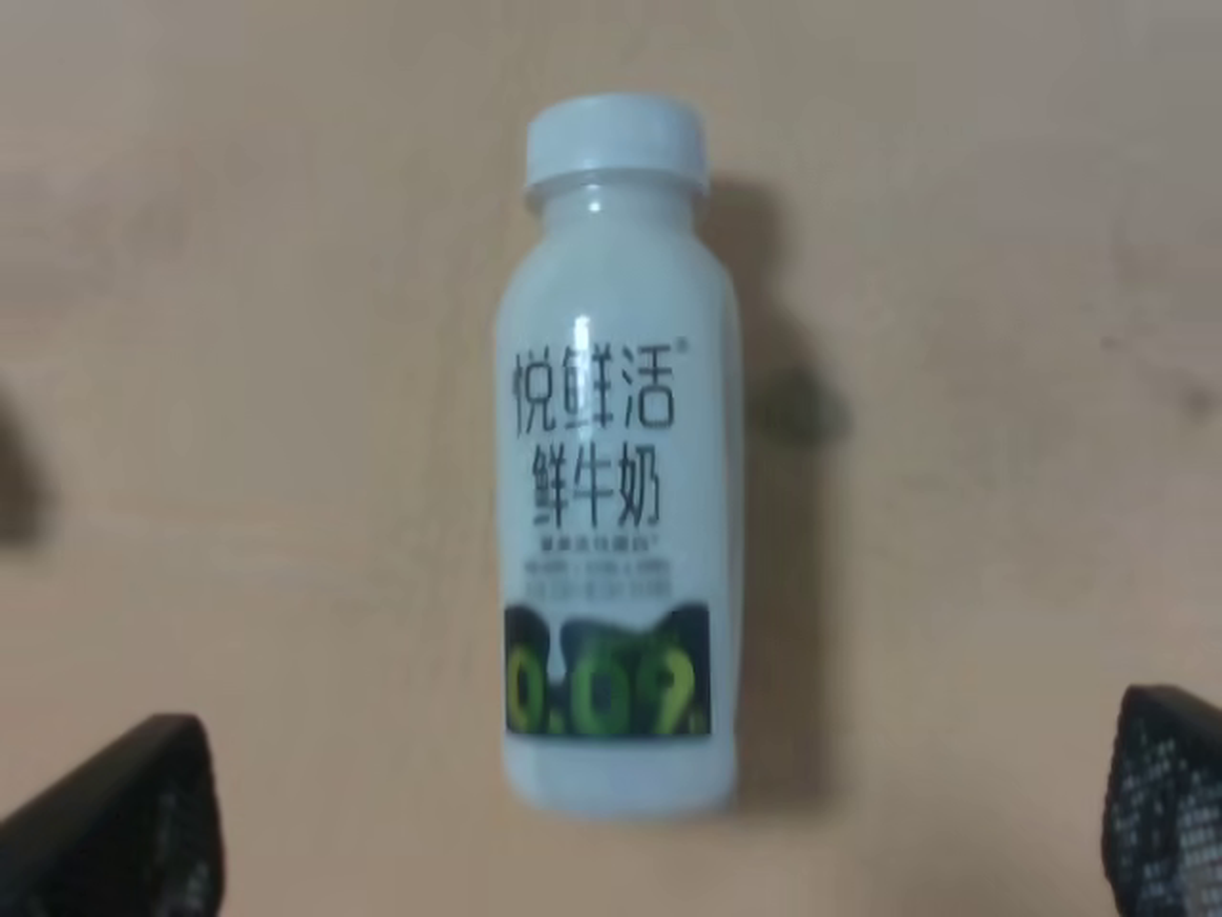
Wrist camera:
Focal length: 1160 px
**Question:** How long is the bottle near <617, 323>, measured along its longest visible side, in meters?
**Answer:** around 0.150m

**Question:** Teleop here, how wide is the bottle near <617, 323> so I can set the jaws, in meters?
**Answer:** around 0.051m

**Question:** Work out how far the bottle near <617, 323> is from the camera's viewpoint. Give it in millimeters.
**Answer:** around 235mm

